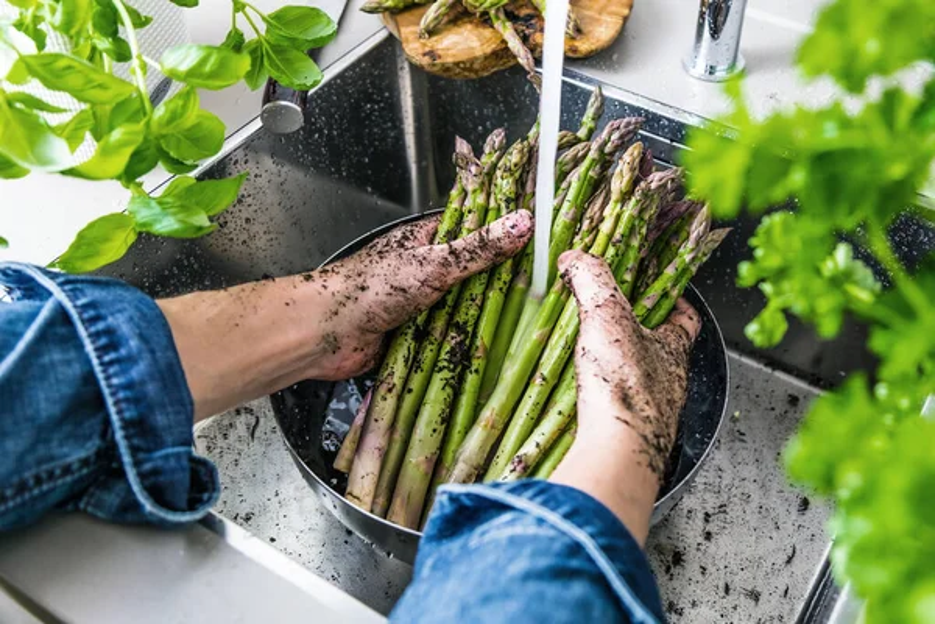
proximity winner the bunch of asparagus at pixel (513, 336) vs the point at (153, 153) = The point at (153, 153).
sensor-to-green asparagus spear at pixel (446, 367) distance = 802 mm.
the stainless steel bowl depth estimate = 846 mm.
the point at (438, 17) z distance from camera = 877 mm.
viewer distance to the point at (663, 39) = 901 mm.
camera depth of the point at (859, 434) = 474 mm.
